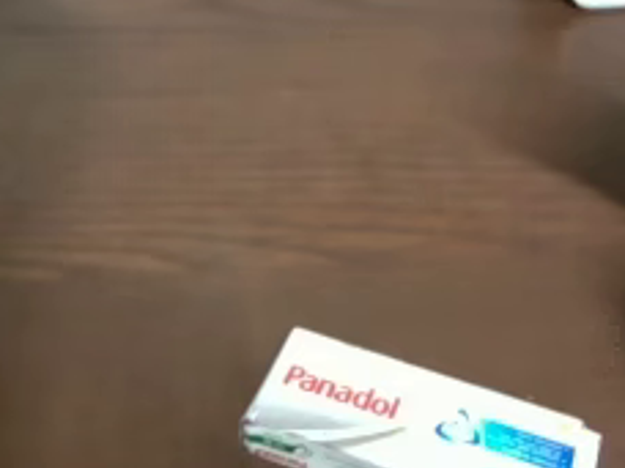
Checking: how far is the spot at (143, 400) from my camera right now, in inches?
About 15.1 in
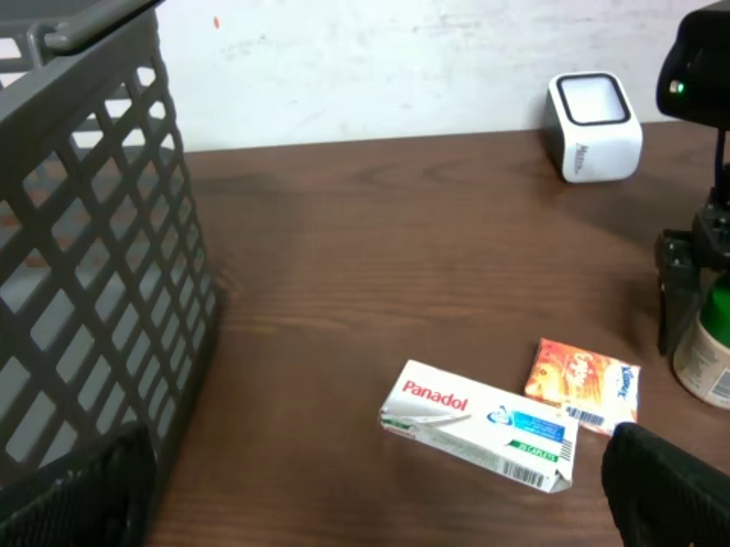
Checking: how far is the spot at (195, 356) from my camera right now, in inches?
About 14.5 in
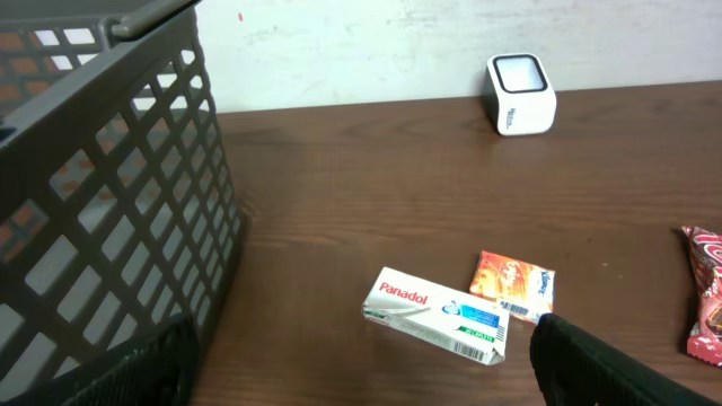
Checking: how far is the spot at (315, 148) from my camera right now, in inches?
About 22.8 in
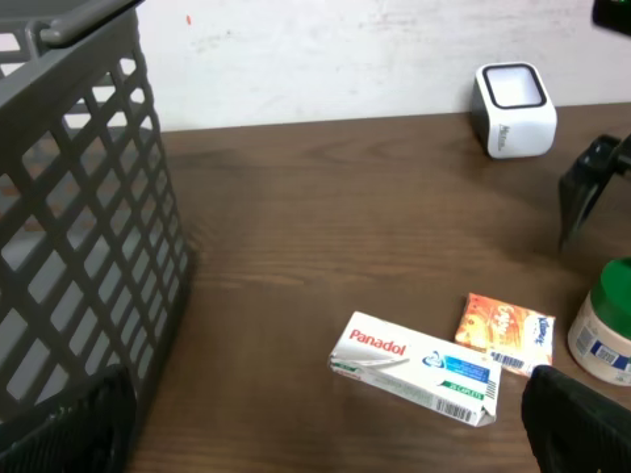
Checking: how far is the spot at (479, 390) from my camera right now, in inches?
About 12.3 in
